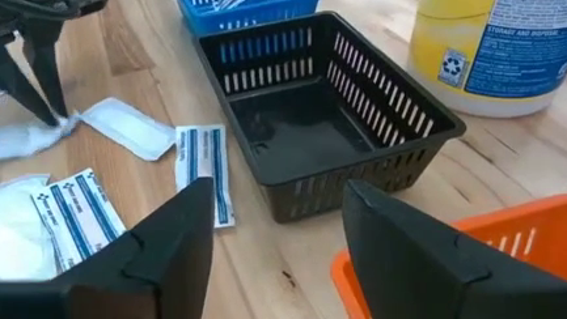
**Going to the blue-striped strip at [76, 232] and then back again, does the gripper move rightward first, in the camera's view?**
No

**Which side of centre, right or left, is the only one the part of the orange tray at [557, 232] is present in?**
Right

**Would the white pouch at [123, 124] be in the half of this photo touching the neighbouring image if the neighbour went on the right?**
No

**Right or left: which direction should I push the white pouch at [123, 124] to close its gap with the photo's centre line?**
Right

